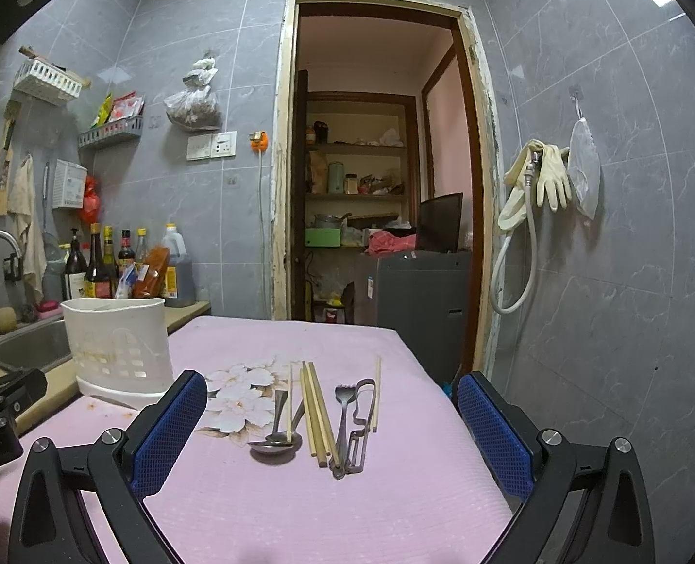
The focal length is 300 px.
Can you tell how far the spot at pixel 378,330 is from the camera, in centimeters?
64.0 cm

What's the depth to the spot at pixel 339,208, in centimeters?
215.6 cm

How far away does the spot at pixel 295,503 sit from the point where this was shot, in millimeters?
182 mm

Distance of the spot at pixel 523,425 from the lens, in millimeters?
70 mm

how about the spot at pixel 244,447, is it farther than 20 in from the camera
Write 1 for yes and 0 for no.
0

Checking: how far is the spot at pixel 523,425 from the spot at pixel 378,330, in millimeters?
573 mm

